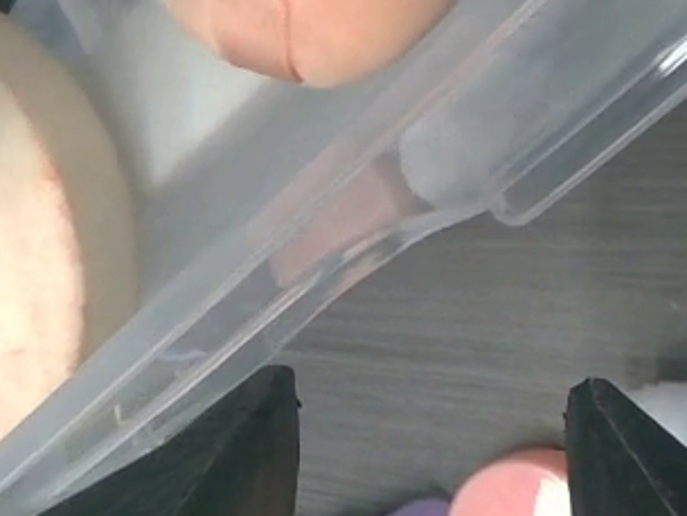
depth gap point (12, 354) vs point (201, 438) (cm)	6.5
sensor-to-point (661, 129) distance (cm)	25.8
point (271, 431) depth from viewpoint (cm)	12.7
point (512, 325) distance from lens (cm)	28.9
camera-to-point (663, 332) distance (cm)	26.3
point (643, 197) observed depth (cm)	26.2
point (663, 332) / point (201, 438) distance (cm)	18.1
